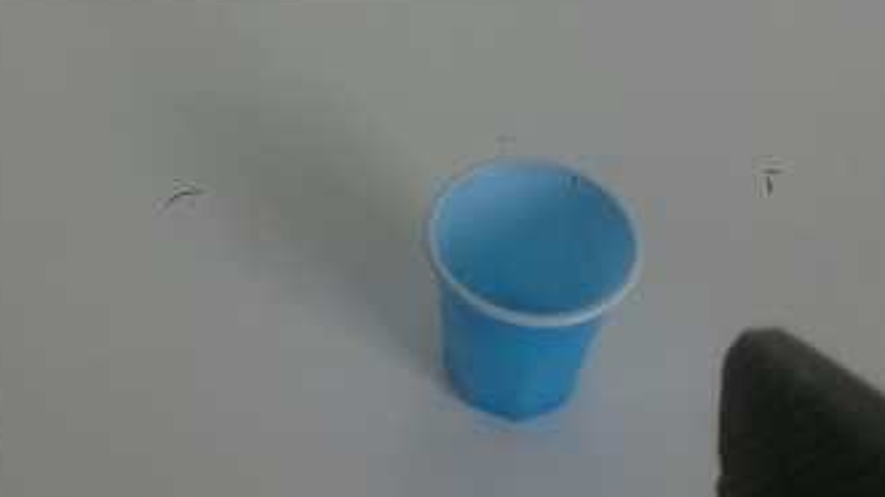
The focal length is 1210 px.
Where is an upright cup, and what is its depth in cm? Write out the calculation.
Pixel: (533, 287)
Endpoints: (454, 389), (571, 172)
Size in the image = √((571 − 454)² + (389 − 172)²) = 247 px
Actual size ≈ 9.0 cm
Depth = focal length × actual size / size in the image = 1210 × 9.0 / 247 = 44.1 cm
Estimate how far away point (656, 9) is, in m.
0.624
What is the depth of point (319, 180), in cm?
53.4
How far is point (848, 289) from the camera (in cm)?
48.3
